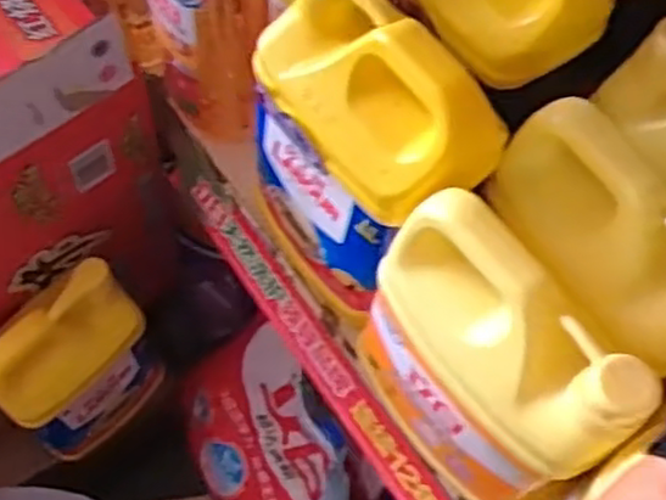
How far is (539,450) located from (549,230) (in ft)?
0.387

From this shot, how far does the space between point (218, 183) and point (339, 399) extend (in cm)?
19.4

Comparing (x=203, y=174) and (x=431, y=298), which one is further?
(x=203, y=174)

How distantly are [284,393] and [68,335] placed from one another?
261mm

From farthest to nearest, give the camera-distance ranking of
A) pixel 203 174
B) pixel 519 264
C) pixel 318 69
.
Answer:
pixel 203 174, pixel 318 69, pixel 519 264

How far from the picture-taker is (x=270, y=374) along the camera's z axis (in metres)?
0.872

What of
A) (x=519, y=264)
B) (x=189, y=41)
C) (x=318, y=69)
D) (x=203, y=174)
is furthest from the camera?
(x=203, y=174)

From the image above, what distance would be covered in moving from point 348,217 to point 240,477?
49.3 cm

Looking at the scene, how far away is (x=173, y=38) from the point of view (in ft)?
1.897

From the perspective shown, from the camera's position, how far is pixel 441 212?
42.3 centimetres

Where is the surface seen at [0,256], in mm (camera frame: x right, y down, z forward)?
(-280, 6, 682)

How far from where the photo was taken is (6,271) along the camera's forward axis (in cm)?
69.9

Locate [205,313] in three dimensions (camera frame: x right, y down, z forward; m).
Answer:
(-0.151, 0.075, 0.987)

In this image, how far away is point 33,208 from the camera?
0.636m

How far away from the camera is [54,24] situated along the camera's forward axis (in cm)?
60.5

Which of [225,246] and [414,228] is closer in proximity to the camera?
[414,228]

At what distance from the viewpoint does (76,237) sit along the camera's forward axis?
0.726 meters

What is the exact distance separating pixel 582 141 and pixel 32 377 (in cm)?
47.8

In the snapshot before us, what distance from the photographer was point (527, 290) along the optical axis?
15.86 inches

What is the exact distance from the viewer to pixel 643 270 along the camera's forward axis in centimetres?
44.4

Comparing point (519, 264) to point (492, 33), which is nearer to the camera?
point (519, 264)

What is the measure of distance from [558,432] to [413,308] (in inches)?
3.62

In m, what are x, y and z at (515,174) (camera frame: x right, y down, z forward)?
(0.100, -0.042, 0.482)
